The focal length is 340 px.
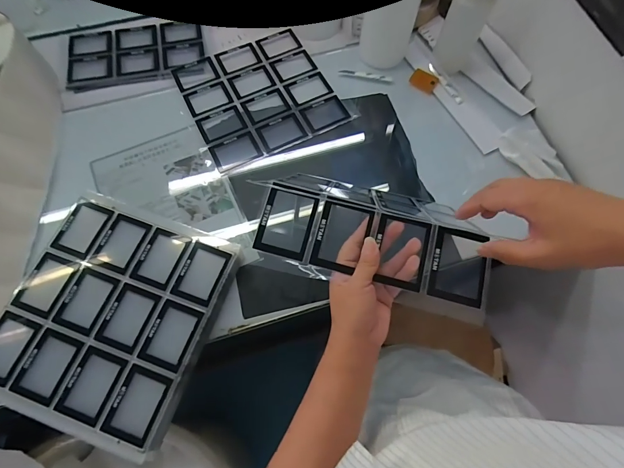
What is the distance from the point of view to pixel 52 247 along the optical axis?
517 mm

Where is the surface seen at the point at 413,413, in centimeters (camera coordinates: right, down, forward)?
(10.9, 19.3, 36.8)

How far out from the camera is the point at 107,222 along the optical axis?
1.748ft

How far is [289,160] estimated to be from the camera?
622mm

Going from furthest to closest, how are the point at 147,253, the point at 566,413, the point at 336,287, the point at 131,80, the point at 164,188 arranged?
the point at 566,413 > the point at 131,80 > the point at 164,188 > the point at 147,253 > the point at 336,287

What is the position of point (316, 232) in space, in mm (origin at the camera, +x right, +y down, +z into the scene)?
(6, -2, 401)

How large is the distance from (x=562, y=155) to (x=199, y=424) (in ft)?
3.087

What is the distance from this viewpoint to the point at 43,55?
0.674 m

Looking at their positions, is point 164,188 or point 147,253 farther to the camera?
point 164,188

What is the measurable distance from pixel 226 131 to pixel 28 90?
0.334 meters

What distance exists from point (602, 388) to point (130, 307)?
0.891 meters

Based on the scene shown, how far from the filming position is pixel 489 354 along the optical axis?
816mm

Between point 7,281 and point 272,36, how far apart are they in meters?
0.677

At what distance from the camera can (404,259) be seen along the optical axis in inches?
15.67

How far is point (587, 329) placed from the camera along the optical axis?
69.2cm

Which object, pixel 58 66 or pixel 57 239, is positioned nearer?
pixel 57 239

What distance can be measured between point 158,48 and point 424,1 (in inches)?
21.97

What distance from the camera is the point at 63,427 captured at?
432 millimetres

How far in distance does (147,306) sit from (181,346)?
7.9 cm

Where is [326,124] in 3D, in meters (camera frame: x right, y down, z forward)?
(0.027, -0.209, 0.654)

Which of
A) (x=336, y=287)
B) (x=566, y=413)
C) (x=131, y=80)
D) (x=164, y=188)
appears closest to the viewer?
(x=336, y=287)

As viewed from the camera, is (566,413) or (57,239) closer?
(57,239)

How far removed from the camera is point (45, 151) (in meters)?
0.601
